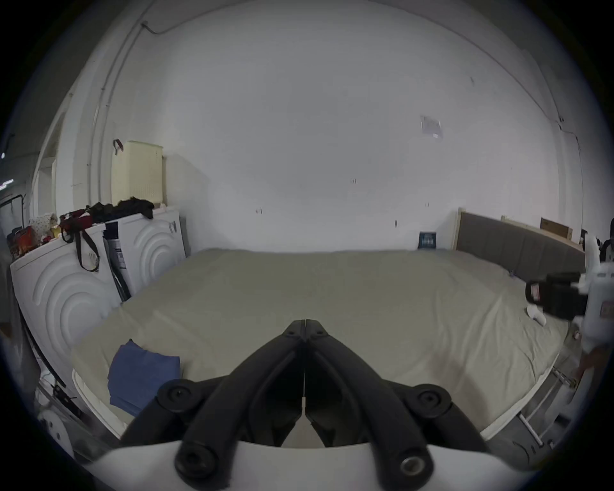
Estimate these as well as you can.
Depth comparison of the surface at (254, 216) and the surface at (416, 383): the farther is the surface at (254, 216).
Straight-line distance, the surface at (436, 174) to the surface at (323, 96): 101.7 cm.
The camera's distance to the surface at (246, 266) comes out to 93.1 cm.
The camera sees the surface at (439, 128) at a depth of 99.3 cm.
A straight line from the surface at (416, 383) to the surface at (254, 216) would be 123.0 cm long.
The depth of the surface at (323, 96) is 96.9 cm.
